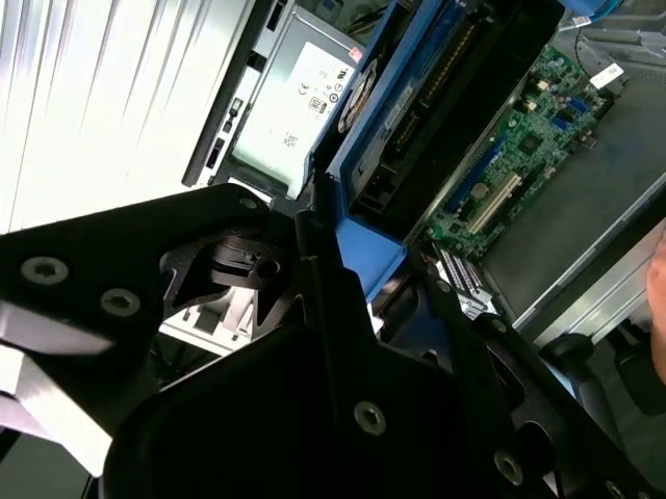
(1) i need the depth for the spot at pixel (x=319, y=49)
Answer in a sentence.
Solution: Along the camera's viewing axis, the spot at pixel (x=319, y=49) is 28.8 cm out.
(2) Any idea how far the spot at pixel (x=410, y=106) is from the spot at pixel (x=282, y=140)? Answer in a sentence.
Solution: The straight-line distance between the spot at pixel (x=410, y=106) and the spot at pixel (x=282, y=140) is 21.1 cm.
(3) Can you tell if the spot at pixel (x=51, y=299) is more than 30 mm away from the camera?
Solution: Yes
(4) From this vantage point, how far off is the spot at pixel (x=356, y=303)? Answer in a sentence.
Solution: In camera coordinates, the spot at pixel (x=356, y=303) has a depth of 8.8 cm.
